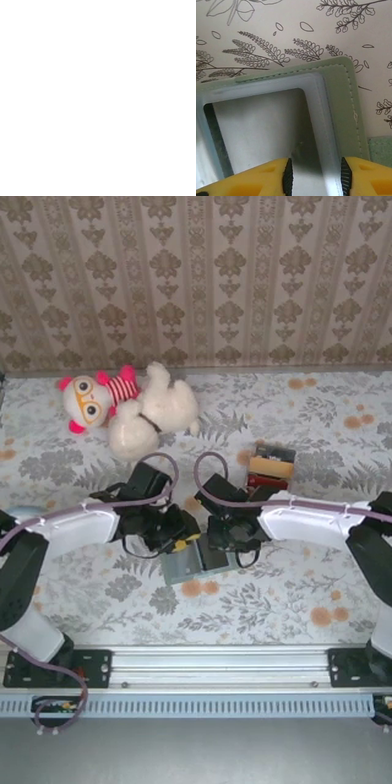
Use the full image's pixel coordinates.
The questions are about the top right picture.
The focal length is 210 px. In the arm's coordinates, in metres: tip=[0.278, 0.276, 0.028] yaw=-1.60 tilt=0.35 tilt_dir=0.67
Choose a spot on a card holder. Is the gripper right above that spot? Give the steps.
Card holder: pixel (348, 103)
Going straight down, the gripper lands at: (321, 155)
Offset right in the image ≈ 0.012 m
Offset up in the image ≈ 0.026 m
Image right, in the arm's axes = (cos(yaw), sin(yaw)) = (cos(-1.60), sin(-1.60)) = (-0.029, -1.000)
Image up, in the arm's axes = (-sin(yaw), cos(yaw)) = (1.000, -0.029)
Move = offset right × image right + offset up × image up = 0.012 × (-0.029, -1.000) + 0.026 × (1.000, -0.029) = (0.026, -0.013) m
New position = tip + move = (0.278, 0.276) + (0.026, -0.013) = (0.304, 0.263) m
Length of the move = √(0.026² + (-0.013)²) = 0.029 m
Lined up (within 0.02 m)? 0.029 ≥ 0.02, so no
